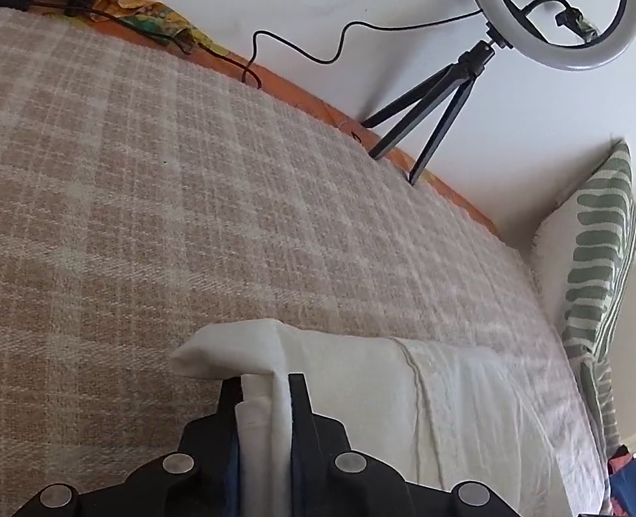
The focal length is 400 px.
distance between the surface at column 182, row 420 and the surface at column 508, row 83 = 63 centimeters
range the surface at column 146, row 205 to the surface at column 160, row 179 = 2 centimeters
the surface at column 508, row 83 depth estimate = 53 centimeters
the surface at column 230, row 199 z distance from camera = 23 centimeters
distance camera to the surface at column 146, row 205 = 18 centimeters
